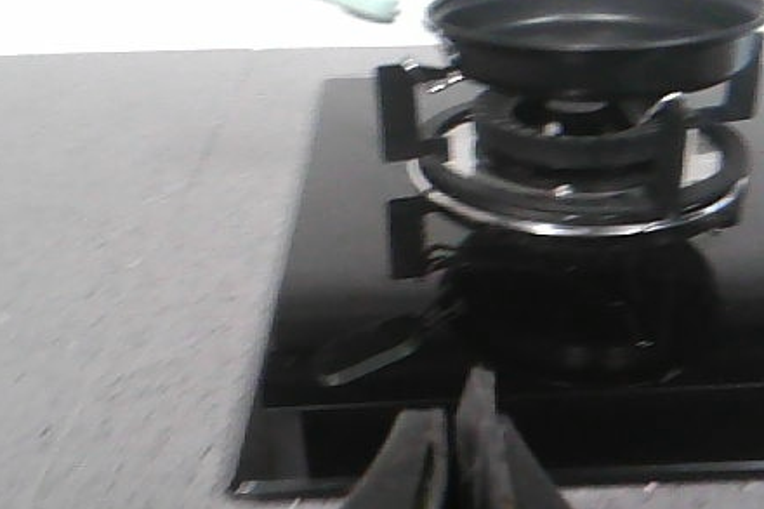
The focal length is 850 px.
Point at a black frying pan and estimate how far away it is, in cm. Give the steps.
Position in the image: (679, 47)
Endpoints: (443, 36), (752, 36)
Size in pixels = 752 - 443 = 309 px
Physical size ≈ 13.4 cm
Depth = focal length · physical size / size in pixels = 850 · 13.4 / 309 = 36.9 cm
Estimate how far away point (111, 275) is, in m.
0.377
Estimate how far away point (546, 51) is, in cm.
35.0
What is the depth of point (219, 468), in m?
0.269
